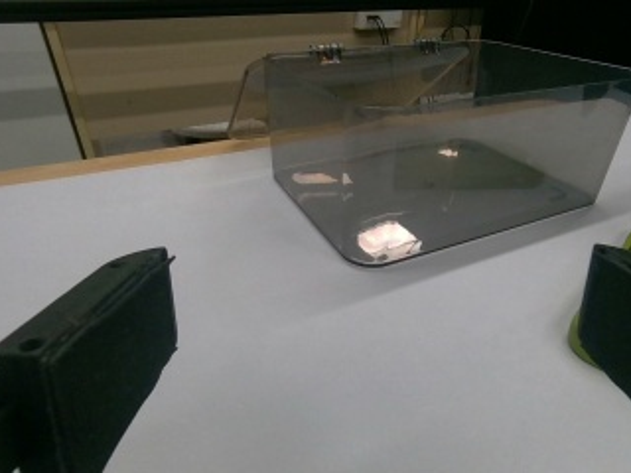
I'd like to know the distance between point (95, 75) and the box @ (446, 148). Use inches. 50.9
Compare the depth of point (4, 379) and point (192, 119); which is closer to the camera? point (4, 379)
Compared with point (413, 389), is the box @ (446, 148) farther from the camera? yes
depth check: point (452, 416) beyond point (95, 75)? no
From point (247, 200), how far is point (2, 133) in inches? 47.8
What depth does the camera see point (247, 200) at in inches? 13.2
